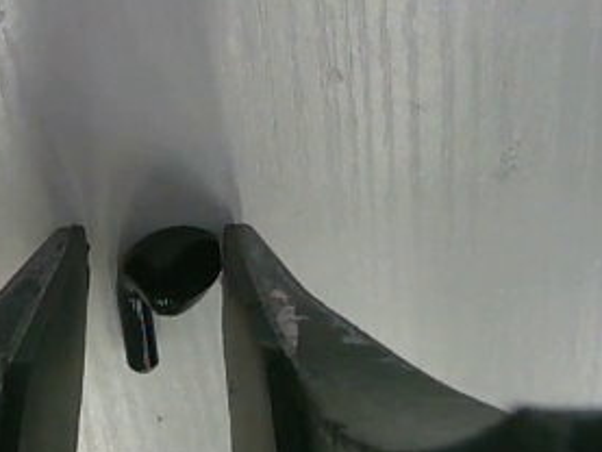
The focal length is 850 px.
### Do you think point (577, 111) or point (353, 422) is closer to the camera?
Point (353, 422)

### What's the depth to point (211, 201)? Give it in mm.
147 mm

### Work out how far point (498, 366) is from the camera's viewpoint. Give it in mm.
179 mm

### Measure the straight-line distance from point (577, 111) to point (211, 201). Give it in mm.
63 mm

### Say the depth of point (103, 272). Give it in mm.
151 mm

### What depth does the camera see point (222, 259) at? Give it in mm.
140 mm

### Depth of point (546, 16) from the viewer? Give it in mm.
137 mm

### How far is point (498, 366) from point (353, 422)? Give it in mm.
114 mm

